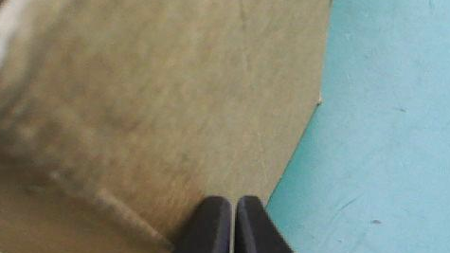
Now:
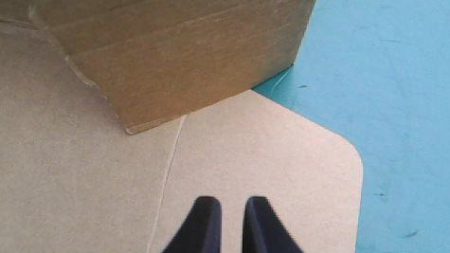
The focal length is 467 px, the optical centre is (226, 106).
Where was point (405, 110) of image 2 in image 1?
out of view
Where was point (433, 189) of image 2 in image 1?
out of view
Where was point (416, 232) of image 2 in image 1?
out of view
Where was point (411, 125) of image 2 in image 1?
out of view
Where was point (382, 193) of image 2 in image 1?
out of view
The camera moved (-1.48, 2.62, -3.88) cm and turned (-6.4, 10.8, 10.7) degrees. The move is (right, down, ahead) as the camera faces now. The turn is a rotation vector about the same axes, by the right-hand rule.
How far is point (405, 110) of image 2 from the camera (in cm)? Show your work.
Same point in image 1: out of view, so can't triangulate
Depth ≈ 25.0 cm
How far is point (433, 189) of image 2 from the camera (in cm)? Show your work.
Same point in image 1: out of view, so can't triangulate
Depth ≈ 23.8 cm
